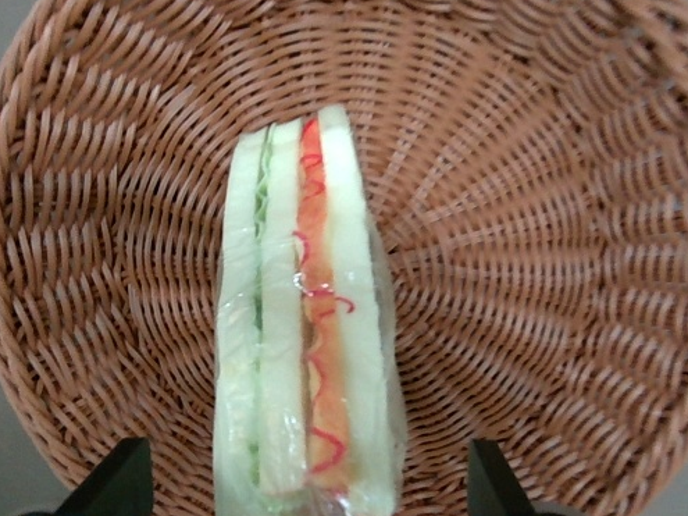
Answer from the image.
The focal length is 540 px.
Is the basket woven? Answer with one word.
Yes
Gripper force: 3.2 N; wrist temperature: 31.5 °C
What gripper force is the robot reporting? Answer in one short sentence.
The gripper force is 3.2 N.
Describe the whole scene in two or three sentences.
A layered sandwich with white bread, a green filling and an orange-red filling lies in a round, brown wicker basket. It is wrapped in clear plastic. Two dark gripper fingers show at the bottom edge of the photo.
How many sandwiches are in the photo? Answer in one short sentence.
There is one sandwich.
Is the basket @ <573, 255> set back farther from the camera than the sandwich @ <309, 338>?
yes
